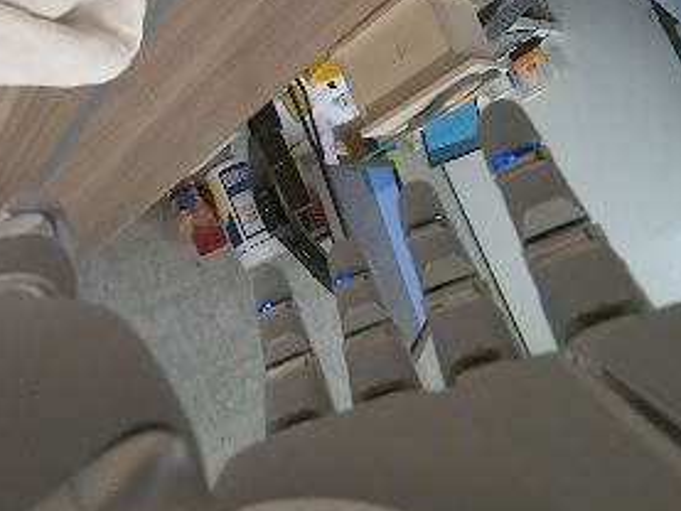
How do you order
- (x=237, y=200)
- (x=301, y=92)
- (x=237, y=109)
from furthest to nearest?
1. (x=237, y=200)
2. (x=301, y=92)
3. (x=237, y=109)

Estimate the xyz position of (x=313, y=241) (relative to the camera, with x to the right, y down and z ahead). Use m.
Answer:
(-0.061, -0.024, 1.056)

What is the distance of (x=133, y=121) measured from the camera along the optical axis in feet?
1.684

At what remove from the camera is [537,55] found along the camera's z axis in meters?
1.940

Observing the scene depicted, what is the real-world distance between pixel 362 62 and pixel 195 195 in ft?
1.961

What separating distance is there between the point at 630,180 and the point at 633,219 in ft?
0.404

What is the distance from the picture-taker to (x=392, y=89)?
26.03 inches

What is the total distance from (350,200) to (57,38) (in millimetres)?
707

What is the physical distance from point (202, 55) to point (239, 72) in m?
0.078

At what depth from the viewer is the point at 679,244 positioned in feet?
6.573

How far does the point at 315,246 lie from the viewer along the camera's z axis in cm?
106.6

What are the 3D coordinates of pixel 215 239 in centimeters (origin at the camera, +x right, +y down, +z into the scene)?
(-28.9, -3.3, 119.5)

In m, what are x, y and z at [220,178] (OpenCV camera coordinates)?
(-0.261, -0.151, 1.123)

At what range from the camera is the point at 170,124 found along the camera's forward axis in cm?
56.8

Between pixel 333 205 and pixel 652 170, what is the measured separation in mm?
1501

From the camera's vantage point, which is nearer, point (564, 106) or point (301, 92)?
point (301, 92)

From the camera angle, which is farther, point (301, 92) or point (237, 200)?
point (237, 200)

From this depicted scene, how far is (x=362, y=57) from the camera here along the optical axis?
668mm

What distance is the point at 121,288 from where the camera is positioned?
1088 millimetres

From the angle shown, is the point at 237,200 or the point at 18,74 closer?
the point at 18,74

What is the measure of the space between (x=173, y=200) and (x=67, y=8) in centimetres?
94.6

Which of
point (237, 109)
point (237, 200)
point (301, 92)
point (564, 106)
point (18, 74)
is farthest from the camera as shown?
point (564, 106)

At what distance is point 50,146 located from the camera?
46.6cm
